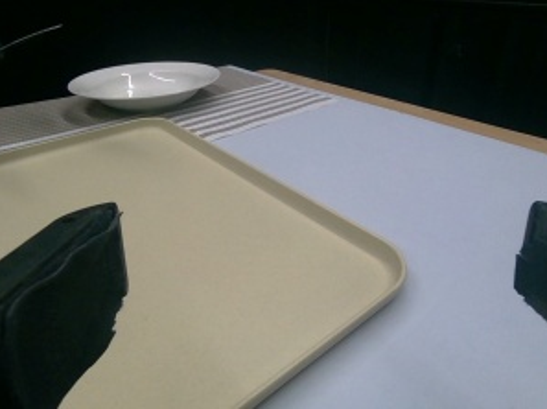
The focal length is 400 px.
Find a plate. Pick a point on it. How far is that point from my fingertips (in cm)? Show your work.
Where the fingertips would meet: pixel (316, 211), depth ≈ 11.2 cm
Plate: pixel (135, 87), depth ≈ 62.0 cm
Forward = object depth − fingertip depth = 62.0 − 11.2 = 50.8 cm
Right of the fingertips ≈ -24.1 cm
Down from the fingertips ≈ -16.2 cm
Total distance = √(forward² + right² + down²) = √(50.8² + (-24.1)² + (-16.2)²) = 58.5 cm
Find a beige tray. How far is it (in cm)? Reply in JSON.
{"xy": [260, 275], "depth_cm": 25.8}
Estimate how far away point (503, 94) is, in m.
1.446
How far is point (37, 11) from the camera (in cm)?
71.4
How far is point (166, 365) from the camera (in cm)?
20.0
